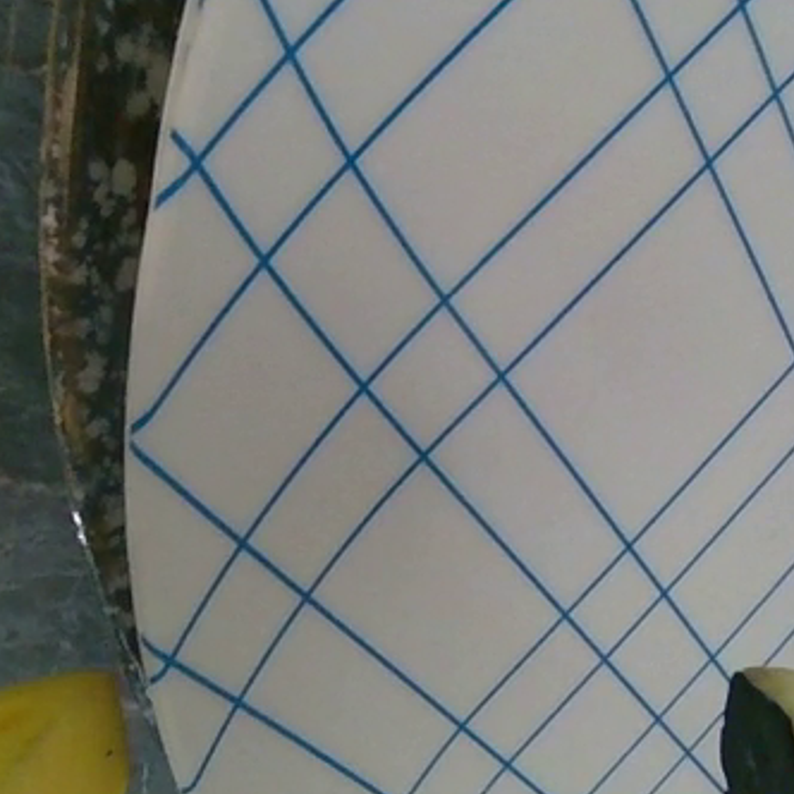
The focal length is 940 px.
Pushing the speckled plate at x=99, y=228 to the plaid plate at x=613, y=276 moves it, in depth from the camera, farther
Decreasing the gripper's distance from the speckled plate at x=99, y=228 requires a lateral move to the left.
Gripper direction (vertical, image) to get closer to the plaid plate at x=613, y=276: up.
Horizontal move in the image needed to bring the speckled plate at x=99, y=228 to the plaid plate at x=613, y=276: right.
